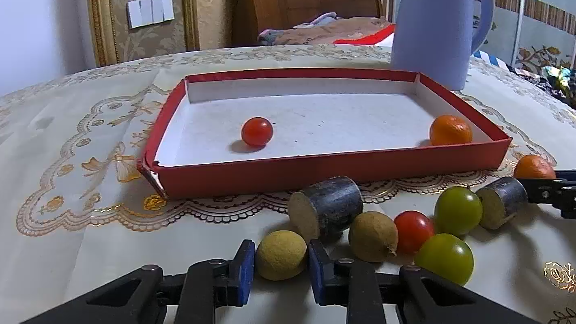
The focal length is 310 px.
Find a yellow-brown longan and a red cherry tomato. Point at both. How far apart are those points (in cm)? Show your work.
Yellow-brown longan: pixel (281, 260), depth ~ 14.1 cm
Red cherry tomato: pixel (257, 131), depth ~ 25.7 cm
Difference across the image ~ 8.0 cm
Depth difference = 25.7 - 14.1 = 11.6 cm
Straight-line distance = sqrt(difference across the image**2 + depth difference**2) = sqrt(8.0**2 + 11.6**2) = 14.1 cm
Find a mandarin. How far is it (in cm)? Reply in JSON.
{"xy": [450, 130], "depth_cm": 24.8}
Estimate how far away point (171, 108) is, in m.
0.280
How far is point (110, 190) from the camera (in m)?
0.210
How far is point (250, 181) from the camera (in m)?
0.201
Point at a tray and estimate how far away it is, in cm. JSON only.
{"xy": [324, 170], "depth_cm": 20.6}
